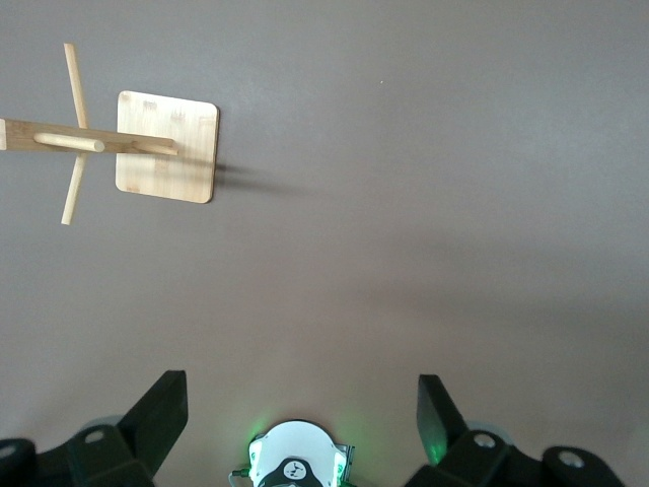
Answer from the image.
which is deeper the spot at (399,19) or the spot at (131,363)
The spot at (131,363)

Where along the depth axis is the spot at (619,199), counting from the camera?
Roughly 0.643 m

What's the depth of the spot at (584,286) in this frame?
Roughly 0.676 m

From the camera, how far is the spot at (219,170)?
Roughly 0.649 m

